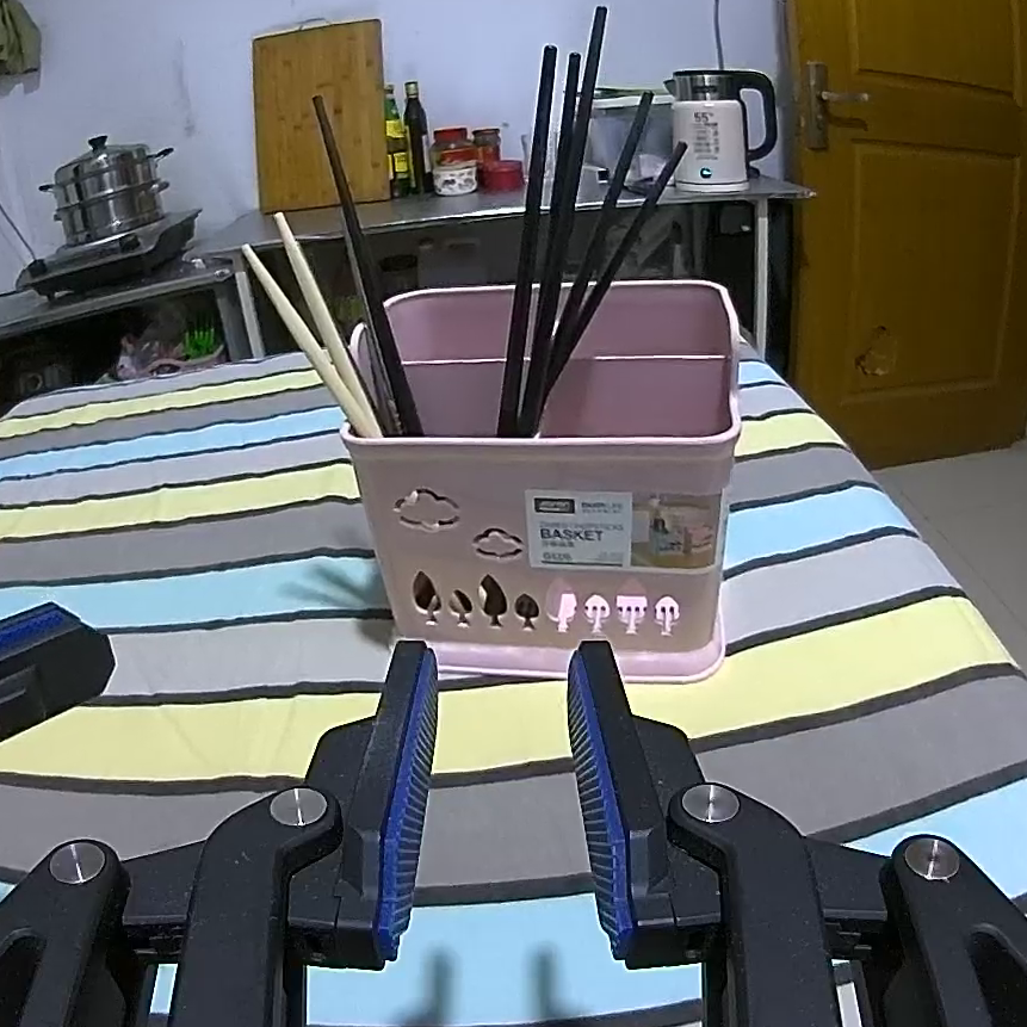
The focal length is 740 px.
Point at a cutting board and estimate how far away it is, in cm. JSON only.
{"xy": [319, 60], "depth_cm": 144.1}
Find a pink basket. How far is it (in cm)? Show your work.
Pixel: (511, 549)
Opposite edges: (357, 481), (729, 481)
Size in pixels = 729 - 357 = 372 px
Real size ≈ 13.6 cm
Distance = focal length × real size / size in pixels = 740 × 13.6 / 372 = 27.1 cm
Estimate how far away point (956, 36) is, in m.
1.181
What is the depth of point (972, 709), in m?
0.239
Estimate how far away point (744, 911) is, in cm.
6.0
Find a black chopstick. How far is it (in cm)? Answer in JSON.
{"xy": [384, 345], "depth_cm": 29.2}
